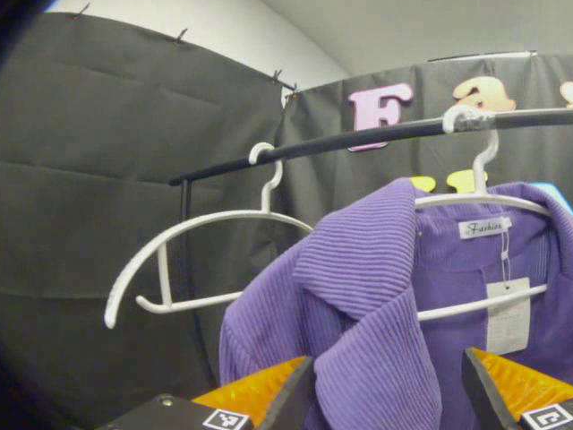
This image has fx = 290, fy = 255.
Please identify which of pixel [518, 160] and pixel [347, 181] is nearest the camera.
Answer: Pixel [518, 160]
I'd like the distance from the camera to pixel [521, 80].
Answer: 69.0 cm
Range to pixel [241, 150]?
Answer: 115.0 cm
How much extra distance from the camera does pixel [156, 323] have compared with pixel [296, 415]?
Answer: 70.9 cm
